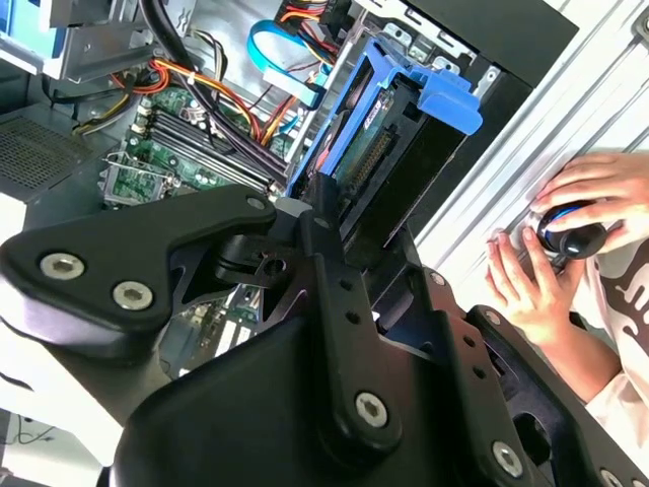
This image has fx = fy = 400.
Query: Distance of the ribbed counter at (593, 96) relative to the dark round knob at (573, 238)? Use a full sentence.
Result: The actual distance between the dark round knob at (573, 238) and the ribbed counter at (593, 96) is close to 142 millimetres.
Query: Distance of the disk at (390, 122) relative to the green board at (167, 167)? Use a full sentence.
Result: The actual distance between the green board at (167, 167) and the disk at (390, 122) is close to 356 millimetres.
Query: Distance of the open computer case at (507, 35) relative to the spot at pixel (73, 296)? Use a full sentence.
Result: The actual distance between the spot at pixel (73, 296) and the open computer case at (507, 35) is close to 237 millimetres.
Query: Distance of the spot at pixel (109, 191) relative to the spot at pixel (165, 142)? Use a full sentence.
Result: The actual distance between the spot at pixel (165, 142) and the spot at pixel (109, 191) is close to 81 millimetres.
Query: Distance of the spot at pixel (152, 179) relative to the spot at pixel (295, 182)? Use a full sentence.
Result: The actual distance between the spot at pixel (295, 182) and the spot at pixel (152, 179) is close to 278 millimetres.
